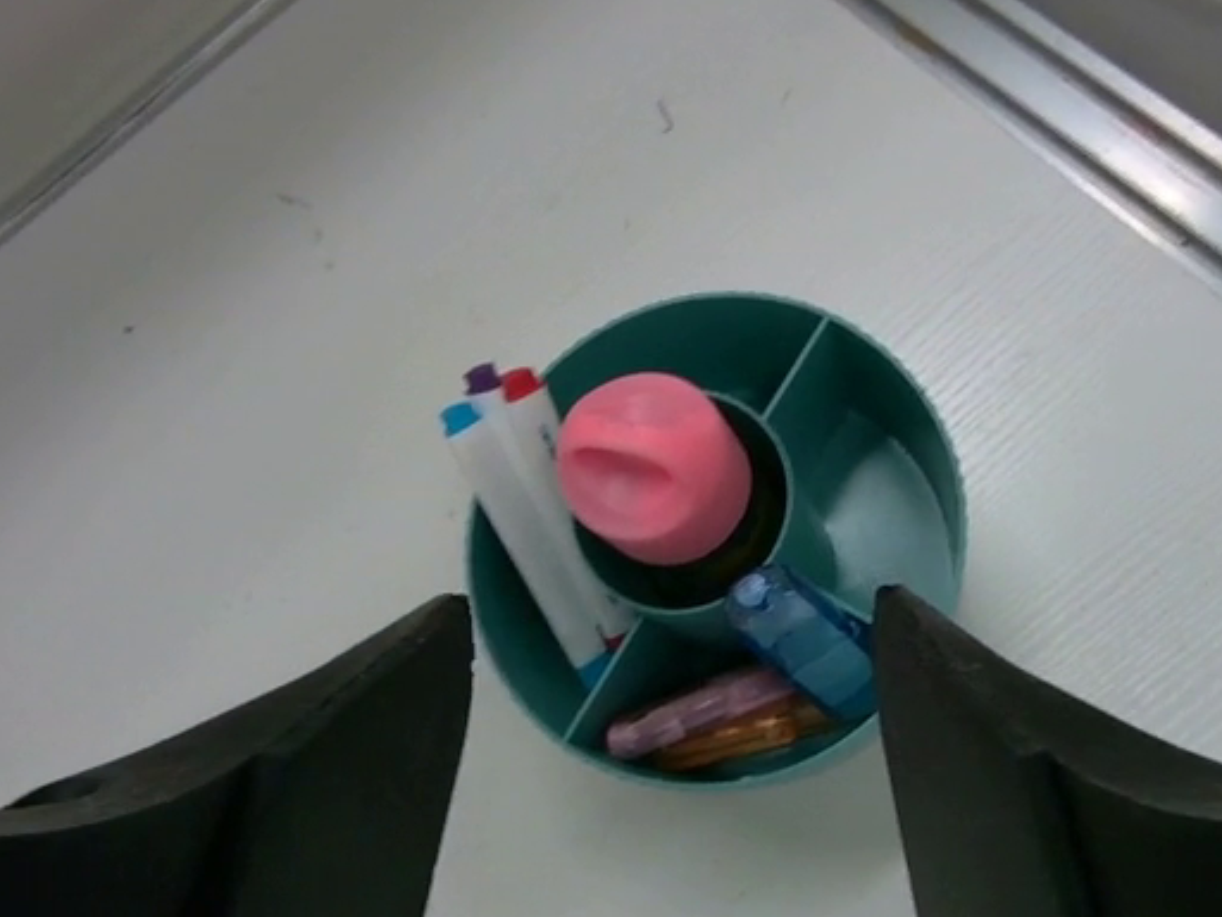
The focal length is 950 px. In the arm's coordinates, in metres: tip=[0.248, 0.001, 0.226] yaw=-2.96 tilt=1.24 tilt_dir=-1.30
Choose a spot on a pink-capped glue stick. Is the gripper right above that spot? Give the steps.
Pink-capped glue stick: pixel (649, 465)
Where the gripper would land: (803, 703)
Gap right in the image ≈ -0.020 m
Gap up in the image ≈ 0.044 m
Image right, in the arm's axes = (cos(yaw), sin(yaw)) = (cos(-2.96), sin(-2.96)) = (-0.984, -0.181)
Image up, in the arm's axes = (-sin(yaw), cos(yaw)) = (0.181, -0.984)
Move = gap right × image right + gap up × image up = -0.020 × (-0.984, -0.181) + 0.044 × (0.181, -0.984) = (0.028, -0.040) m
New position = tip + move = (0.248, 0.001) + (0.028, -0.040) = (0.276, -0.039) m
Length of the move = √(0.028² + (-0.040)²) = 0.049 m
Lined up (within 0.02 m)? 0.049 ≥ 0.02, so no
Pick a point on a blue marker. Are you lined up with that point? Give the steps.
Blue marker: pixel (806, 632)
Where the gripper would land: (803, 703)
Gap right in the image ≈ 0.006 m
Gap up in the image ≈ 0.014 m
Image right, in the arm's axes = (cos(yaw), sin(yaw)) = (cos(-2.96), sin(-2.96)) = (-0.984, -0.181)
Image up, in the arm's axes = (-sin(yaw), cos(yaw)) = (0.181, -0.984)
Move = gap right × image right + gap up × image up = 0.006 × (-0.984, -0.181) + 0.014 × (0.181, -0.984) = (-0.003, -0.015) m
New position = tip + move = (0.248, 0.001) + (-0.003, -0.015) = (0.245, -0.014) m
Length of the move = √((-0.003)² + (-0.015)²) = 0.015 m
Lined up (within 0.02 m)? 0.015 < 0.02, so yes
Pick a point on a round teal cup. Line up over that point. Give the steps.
Round teal cup: pixel (903, 518)
Where the gripper would land: (803, 703)
Gap right in the image ≈ 0.028 m
Gap up in the image ≈ 0.070 m
Image right, in the arm's axes = (cos(yaw), sin(yaw)) = (cos(-2.96), sin(-2.96)) = (-0.984, -0.181)
Image up, in the arm's axes = (-sin(yaw), cos(yaw)) = (0.181, -0.984)
Move = gap right × image right + gap up × image up = 0.028 × (-0.984, -0.181) + 0.070 × (0.181, -0.984) = (-0.015, -0.074) m
New position = tip + move = (0.248, 0.001) + (-0.015, -0.074) = (0.233, -0.073) m
Length of the move = √((-0.015)² + (-0.074)²) = 0.076 m
Lined up before moving (within 0.02 m)? 0.076 ≥ 0.02, so no
